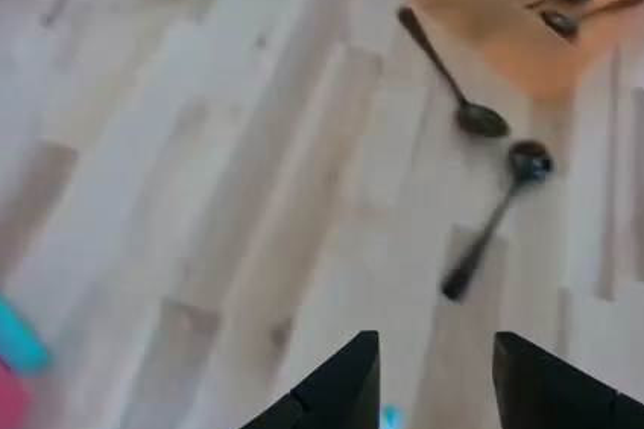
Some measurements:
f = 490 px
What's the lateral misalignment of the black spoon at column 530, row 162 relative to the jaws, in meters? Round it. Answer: Right: 0.10 meters.
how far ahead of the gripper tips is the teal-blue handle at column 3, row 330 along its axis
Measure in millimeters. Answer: About 148 millimeters.
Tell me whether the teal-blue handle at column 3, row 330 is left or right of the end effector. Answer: Left.
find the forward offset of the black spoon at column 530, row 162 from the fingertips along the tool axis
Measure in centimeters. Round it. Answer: About 31 centimeters.
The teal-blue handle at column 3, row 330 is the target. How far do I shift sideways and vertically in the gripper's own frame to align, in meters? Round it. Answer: Left: 0.23 meters; down: 0.07 meters.
